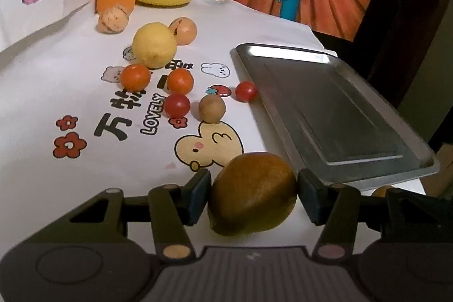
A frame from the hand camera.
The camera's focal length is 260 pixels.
Input: If the camera moved only as far as the large brown fruit at (254, 191) is away, would it still fall short of the yellow round fruit at (154, 45)?
Output: yes
Input: Suppose the large brown fruit at (254, 191) gets carried past the yellow round fruit at (154, 45) to its far side. Would it go right or left across the image?
Output: left
Input: Horizontally speaking, is the large brown fruit at (254, 191) between the yellow round fruit at (154, 45) and the left edge of the image?
Output: no
